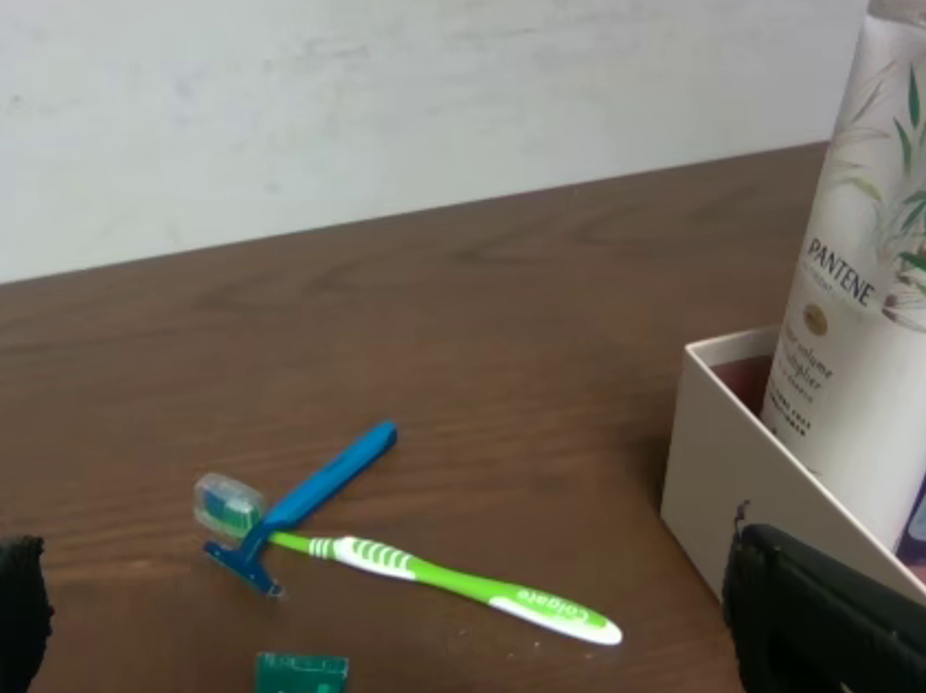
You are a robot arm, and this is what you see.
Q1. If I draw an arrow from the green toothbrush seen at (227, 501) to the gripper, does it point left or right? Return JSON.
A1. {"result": "right"}

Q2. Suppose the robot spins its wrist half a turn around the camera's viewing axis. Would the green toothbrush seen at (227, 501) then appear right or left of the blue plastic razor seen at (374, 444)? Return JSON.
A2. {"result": "right"}

